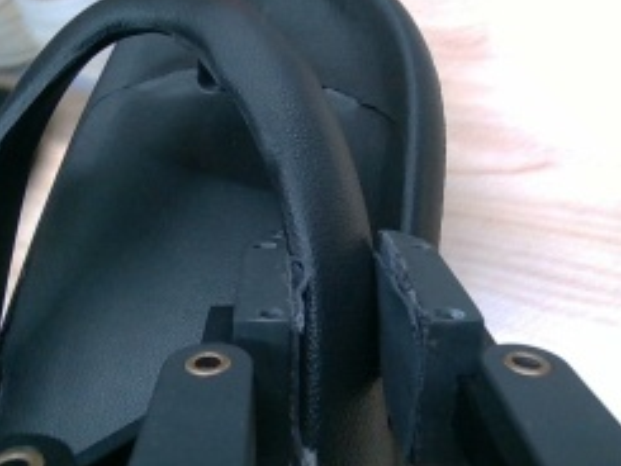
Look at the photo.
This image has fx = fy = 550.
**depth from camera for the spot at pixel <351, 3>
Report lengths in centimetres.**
I'd say 17.7 centimetres.

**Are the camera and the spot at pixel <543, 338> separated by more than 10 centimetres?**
yes

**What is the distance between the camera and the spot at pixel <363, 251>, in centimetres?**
I'd say 9.4 centimetres.

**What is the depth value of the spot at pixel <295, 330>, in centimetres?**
The camera is 7.8 centimetres from the spot at pixel <295, 330>.

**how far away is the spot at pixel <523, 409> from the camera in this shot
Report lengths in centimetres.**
Close to 6.2 centimetres.

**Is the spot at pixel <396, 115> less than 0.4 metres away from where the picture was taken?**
yes

